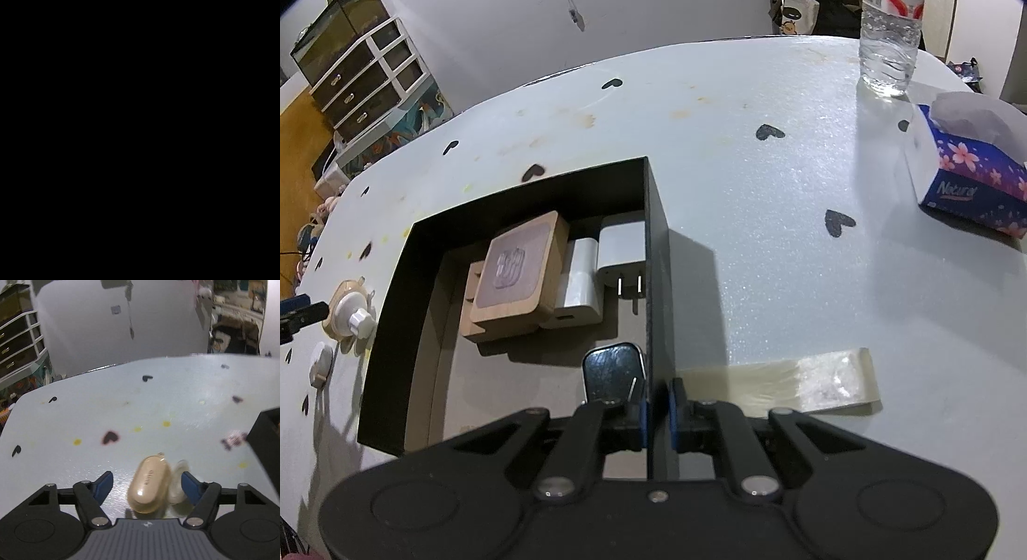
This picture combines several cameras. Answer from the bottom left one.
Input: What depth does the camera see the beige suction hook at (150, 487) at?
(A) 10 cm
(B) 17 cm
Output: (B)
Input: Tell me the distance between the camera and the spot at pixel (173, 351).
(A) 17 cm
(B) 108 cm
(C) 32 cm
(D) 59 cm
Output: (B)
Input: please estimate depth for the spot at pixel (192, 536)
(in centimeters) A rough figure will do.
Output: 5 cm.
